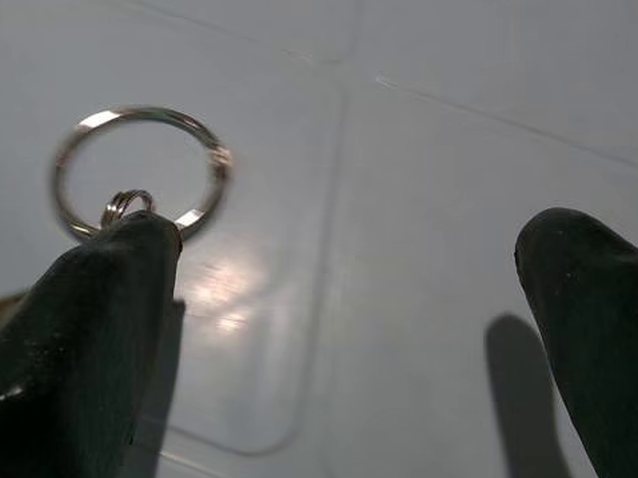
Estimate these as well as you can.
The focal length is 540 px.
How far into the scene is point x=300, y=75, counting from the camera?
Roughly 6.2 in.
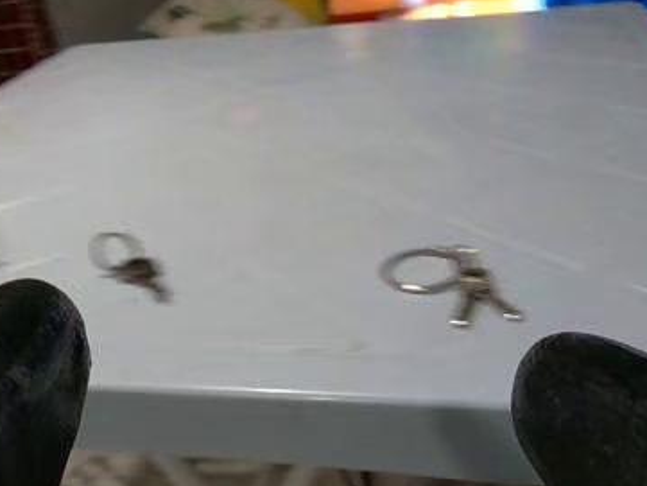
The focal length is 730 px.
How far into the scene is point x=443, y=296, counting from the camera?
Roughly 14.2 in.
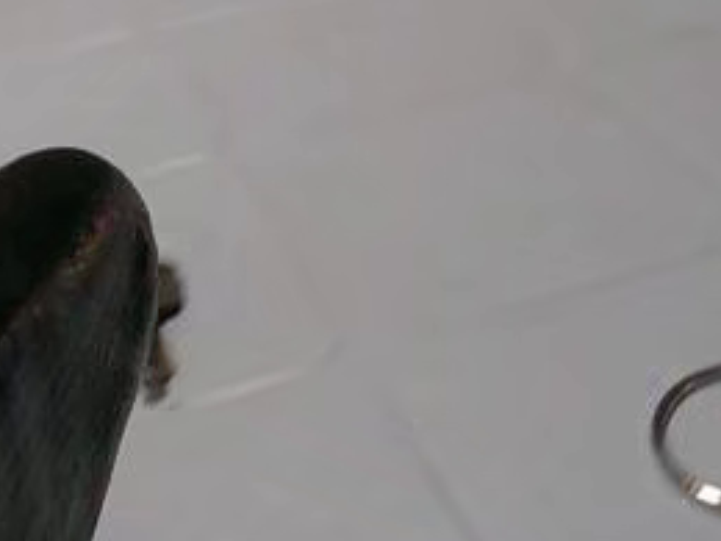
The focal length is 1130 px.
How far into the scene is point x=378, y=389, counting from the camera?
Roughly 10.7 in.
